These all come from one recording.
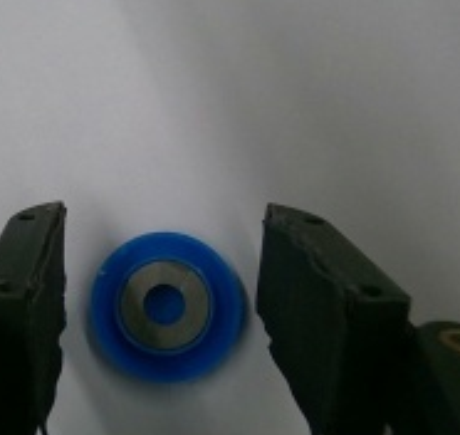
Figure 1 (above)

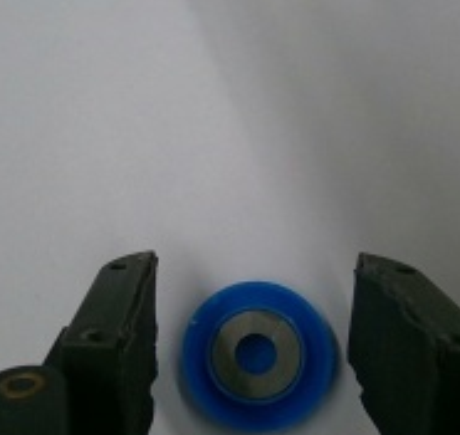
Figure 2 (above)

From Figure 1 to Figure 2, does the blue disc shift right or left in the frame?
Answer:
right
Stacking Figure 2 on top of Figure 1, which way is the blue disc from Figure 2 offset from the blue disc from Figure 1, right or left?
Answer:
right
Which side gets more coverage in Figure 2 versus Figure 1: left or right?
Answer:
left
